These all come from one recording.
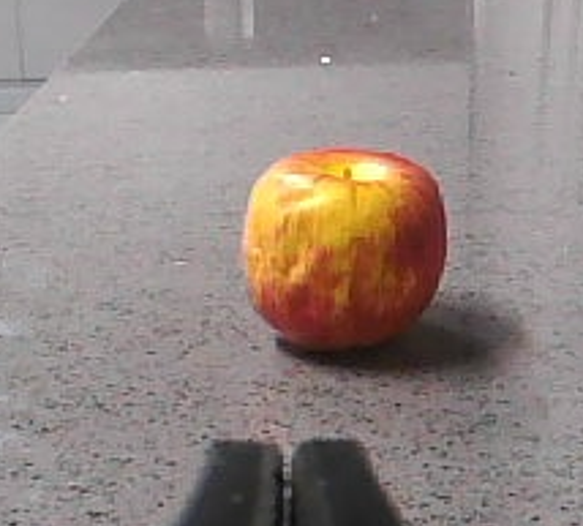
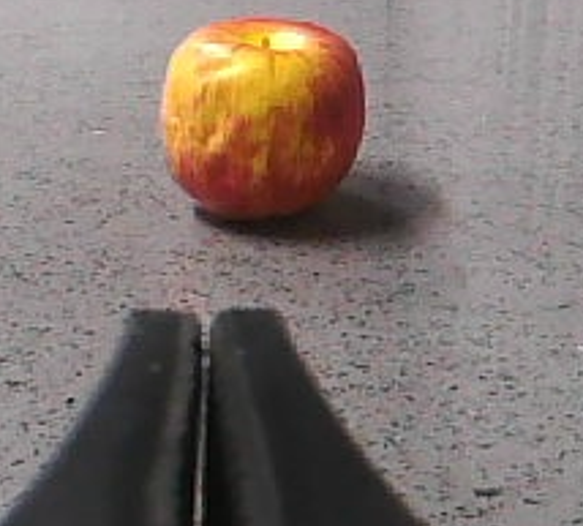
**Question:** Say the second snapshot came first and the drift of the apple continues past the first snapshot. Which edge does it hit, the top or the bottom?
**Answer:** The bottom

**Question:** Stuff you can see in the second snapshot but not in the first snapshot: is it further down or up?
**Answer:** Down

